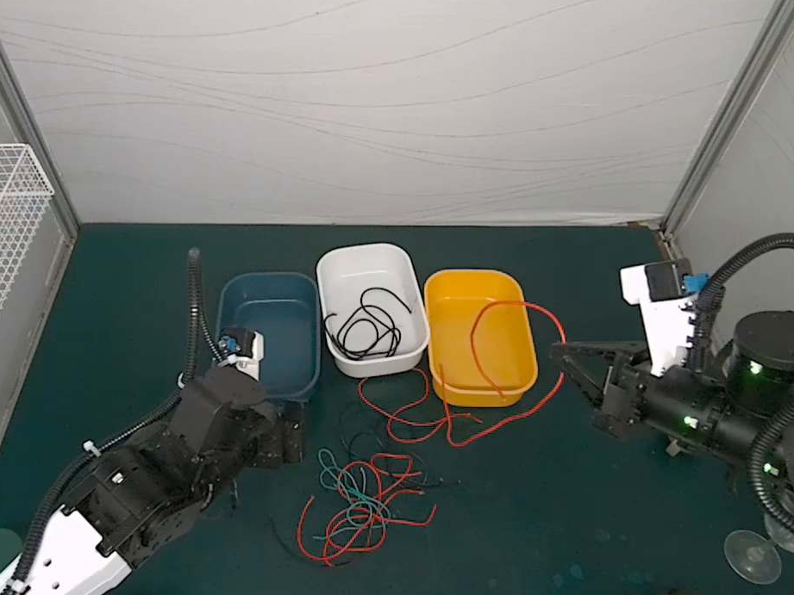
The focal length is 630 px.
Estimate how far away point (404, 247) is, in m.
1.113
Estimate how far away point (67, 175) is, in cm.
116.5
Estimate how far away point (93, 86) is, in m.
1.020
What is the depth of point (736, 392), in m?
0.442
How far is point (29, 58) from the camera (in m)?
0.987
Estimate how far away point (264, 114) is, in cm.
107.6
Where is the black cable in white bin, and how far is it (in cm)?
(372, 332), 106.8 cm
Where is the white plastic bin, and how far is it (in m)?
(372, 298), 1.117 m
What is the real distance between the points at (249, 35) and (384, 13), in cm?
20.7
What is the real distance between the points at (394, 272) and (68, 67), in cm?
62.6
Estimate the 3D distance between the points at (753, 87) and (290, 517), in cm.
98.2
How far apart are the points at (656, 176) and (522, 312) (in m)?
0.427
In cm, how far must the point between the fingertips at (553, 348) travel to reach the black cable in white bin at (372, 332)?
48.8
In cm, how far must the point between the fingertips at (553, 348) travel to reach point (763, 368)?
20.4
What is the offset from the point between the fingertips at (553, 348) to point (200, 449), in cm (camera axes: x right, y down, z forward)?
-32.0, 7.6, -8.2
